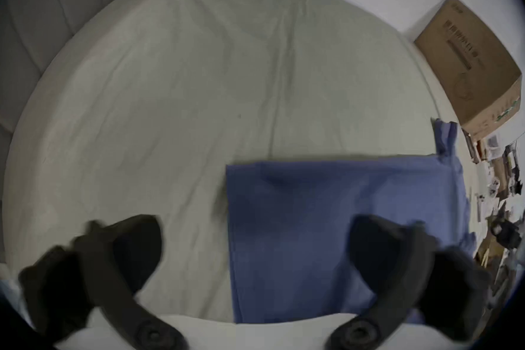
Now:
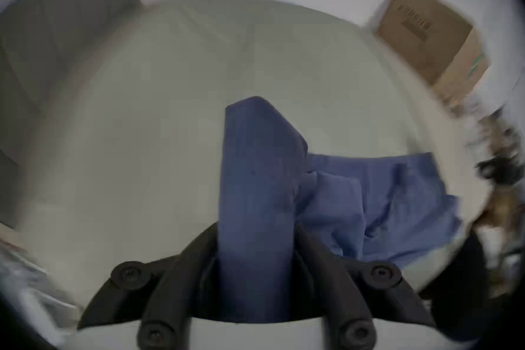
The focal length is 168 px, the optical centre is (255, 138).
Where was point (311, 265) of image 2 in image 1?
on the gripper
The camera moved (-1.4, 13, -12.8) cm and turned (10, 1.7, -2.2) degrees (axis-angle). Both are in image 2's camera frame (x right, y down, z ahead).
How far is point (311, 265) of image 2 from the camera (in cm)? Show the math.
Match in image 1: it moves with the camera, so can't triangulate
Estimated depth ≈ 5.3 cm
